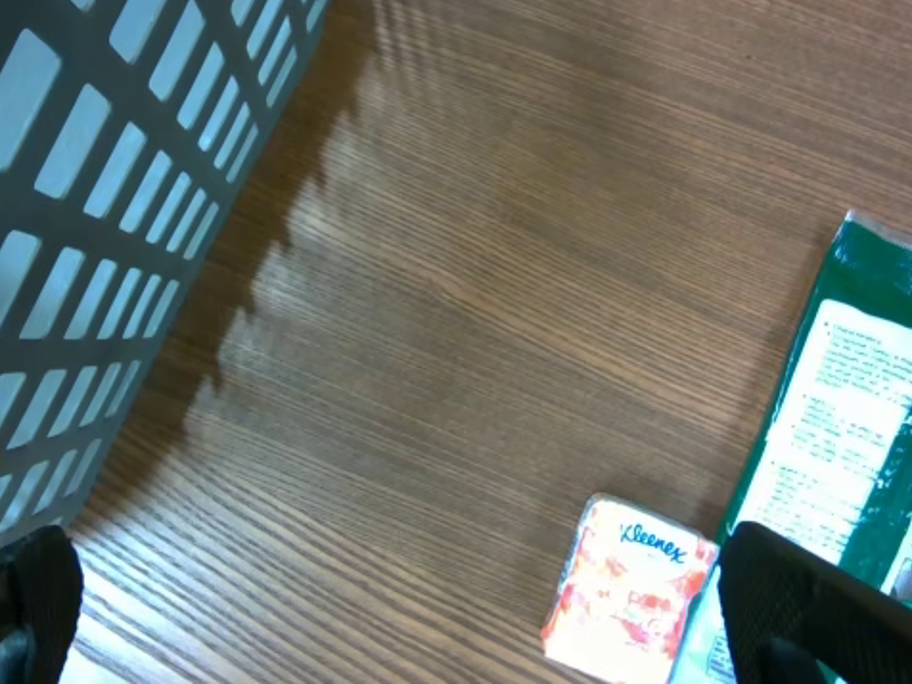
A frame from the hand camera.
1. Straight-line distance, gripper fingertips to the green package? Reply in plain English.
28.4cm in a straight line.
